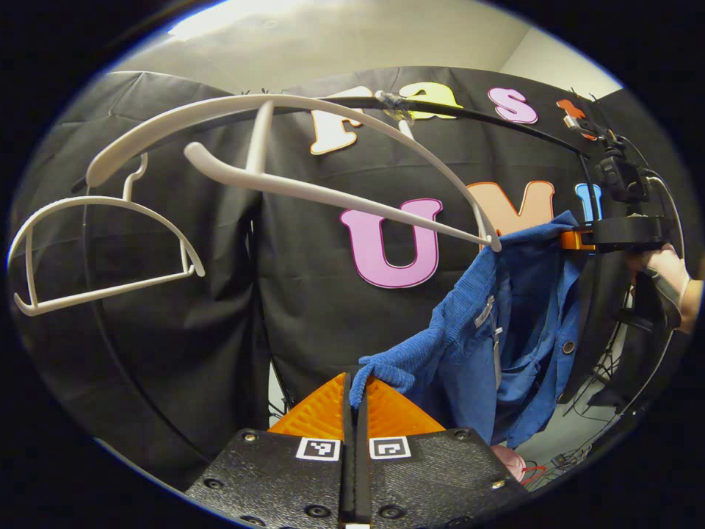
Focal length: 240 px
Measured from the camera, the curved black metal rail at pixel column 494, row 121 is 21 centimeters away.
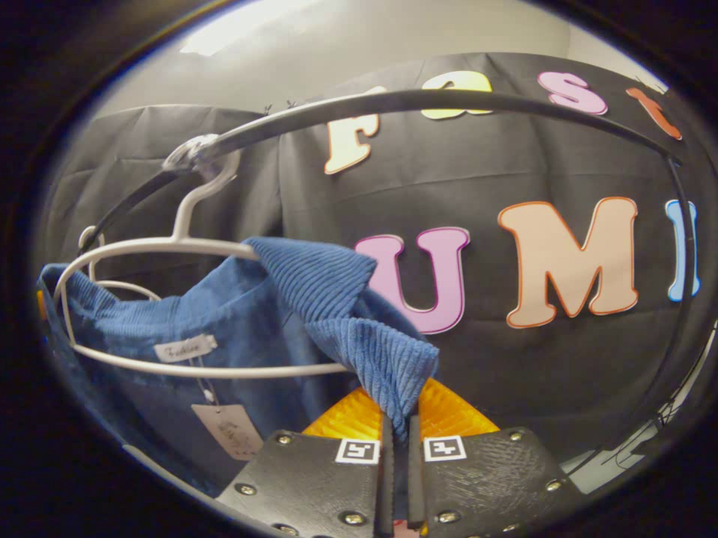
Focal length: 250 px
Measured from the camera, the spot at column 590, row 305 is 34 centimeters away.
